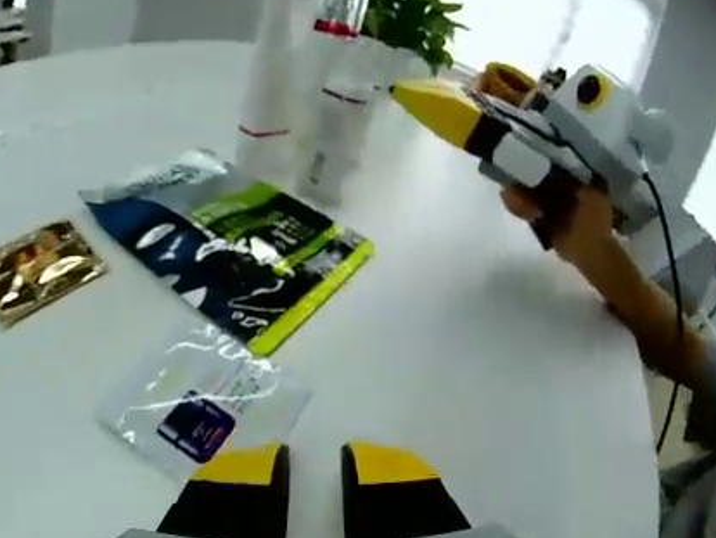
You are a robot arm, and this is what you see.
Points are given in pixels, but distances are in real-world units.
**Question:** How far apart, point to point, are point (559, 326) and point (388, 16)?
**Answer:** 838 millimeters.

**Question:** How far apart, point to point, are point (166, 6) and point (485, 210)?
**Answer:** 3281 millimeters.

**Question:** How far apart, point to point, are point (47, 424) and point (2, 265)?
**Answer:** 100 millimeters.

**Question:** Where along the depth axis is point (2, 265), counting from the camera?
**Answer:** 121 millimeters.

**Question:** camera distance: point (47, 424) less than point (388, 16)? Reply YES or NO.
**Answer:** YES.

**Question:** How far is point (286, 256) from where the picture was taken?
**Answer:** 197 millimeters.

